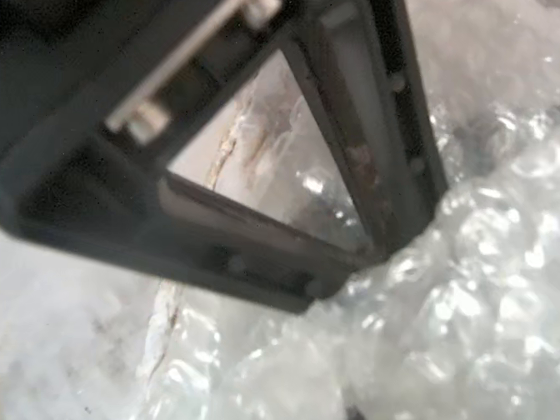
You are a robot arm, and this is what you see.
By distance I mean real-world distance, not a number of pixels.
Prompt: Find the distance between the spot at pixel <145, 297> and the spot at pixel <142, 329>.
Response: 0.8 cm.

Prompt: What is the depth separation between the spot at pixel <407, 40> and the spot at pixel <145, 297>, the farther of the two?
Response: 9.0 cm.

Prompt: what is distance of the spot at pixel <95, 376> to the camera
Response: 17.2 cm.

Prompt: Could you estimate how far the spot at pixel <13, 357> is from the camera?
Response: 18.8 cm.

